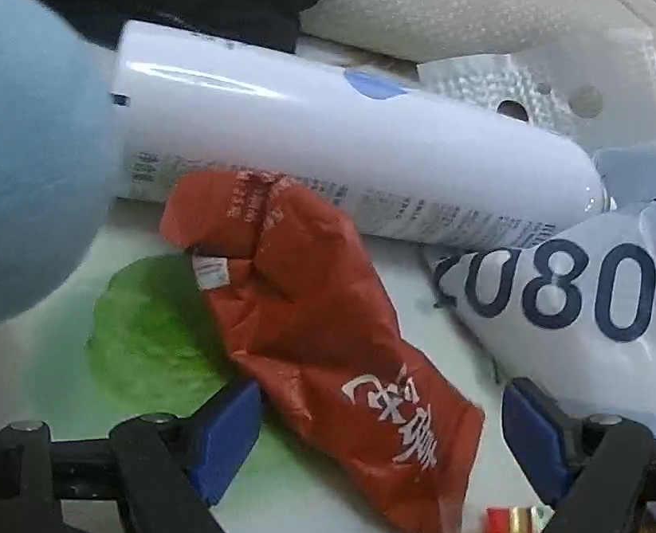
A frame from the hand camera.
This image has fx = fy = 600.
### What distance is there between pixel <582, 1> and the white spray can located at <353, 157>? [centimetres]
28 centimeters

### Need to know the nearer one: the white spray can located at <353, 157> or pixel <622, 467>.
Pixel <622, 467>

### Estimate depth: the crumpled red snack packet located at <342, 355>. [centimetres]
15 centimeters

### Distance of pixel <582, 1> from the lens? [centimetres]
35 centimeters

### I need to know which of pixel <106, 380> and pixel <104, 90> is farther from the camera.
Pixel <106, 380>

### depth from camera for pixel <432, 485>
[centimetres]
15 centimeters

